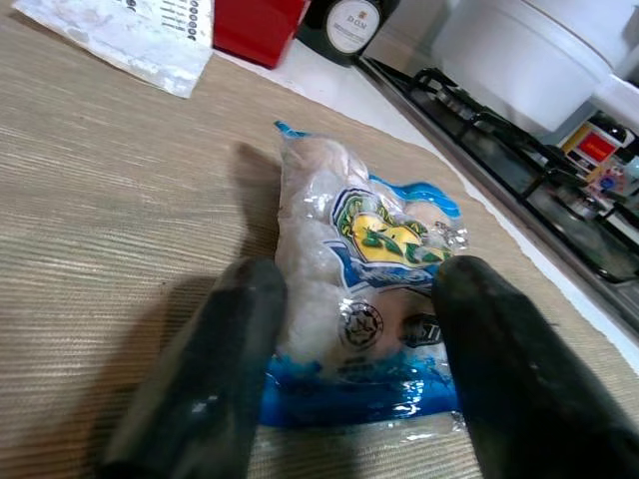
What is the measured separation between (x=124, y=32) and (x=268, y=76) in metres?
0.112

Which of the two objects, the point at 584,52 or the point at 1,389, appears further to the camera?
the point at 584,52

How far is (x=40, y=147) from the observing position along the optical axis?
119mm

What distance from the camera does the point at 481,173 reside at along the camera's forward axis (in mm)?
350

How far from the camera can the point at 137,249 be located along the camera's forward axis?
0.109m

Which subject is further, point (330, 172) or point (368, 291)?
point (330, 172)

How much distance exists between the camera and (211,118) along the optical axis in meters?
0.188

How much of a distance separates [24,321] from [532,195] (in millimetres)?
392

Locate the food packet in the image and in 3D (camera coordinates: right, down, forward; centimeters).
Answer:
(363, 274), at (1.1, 1.0, 11.5)

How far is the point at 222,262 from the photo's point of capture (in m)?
0.121

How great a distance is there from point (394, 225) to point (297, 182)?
0.038 m

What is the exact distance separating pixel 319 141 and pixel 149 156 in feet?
0.199

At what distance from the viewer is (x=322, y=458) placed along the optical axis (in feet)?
0.300

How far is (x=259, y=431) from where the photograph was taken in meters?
0.088

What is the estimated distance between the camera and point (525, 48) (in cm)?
41.3

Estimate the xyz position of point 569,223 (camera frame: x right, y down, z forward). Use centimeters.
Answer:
(22.7, -1.7, 37.4)

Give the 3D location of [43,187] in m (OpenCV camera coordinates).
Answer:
(-0.076, -0.015, 0.109)

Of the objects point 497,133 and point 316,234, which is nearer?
point 316,234
